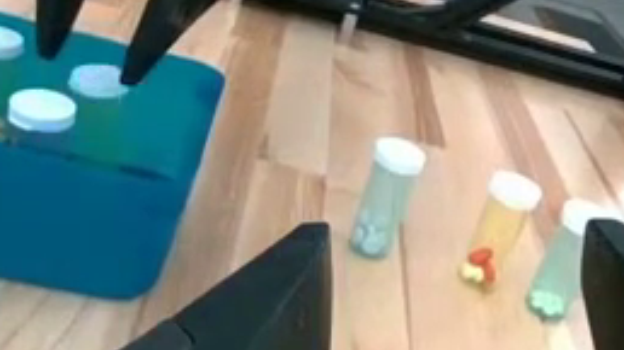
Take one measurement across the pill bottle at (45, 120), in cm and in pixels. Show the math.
Physical span: about 2.8 cm
Edges: (7, 115), (74, 124)
Span in pixels = sqrt((74 - 7)^2 + (124 - 115)^2) = 68 px
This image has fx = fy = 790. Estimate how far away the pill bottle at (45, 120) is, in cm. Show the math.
Distance from the camera = focal length * physical span / span in pixels = 790 * 2.8 / 68 = 32.5 cm
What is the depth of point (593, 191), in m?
0.59
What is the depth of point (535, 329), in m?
0.41
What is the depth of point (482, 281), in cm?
42.8
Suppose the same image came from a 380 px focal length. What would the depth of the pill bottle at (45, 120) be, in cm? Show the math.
Distance from the camera = focal length * physical span / span in pixels = 380 * 2.8 / 68 = 15.6 cm
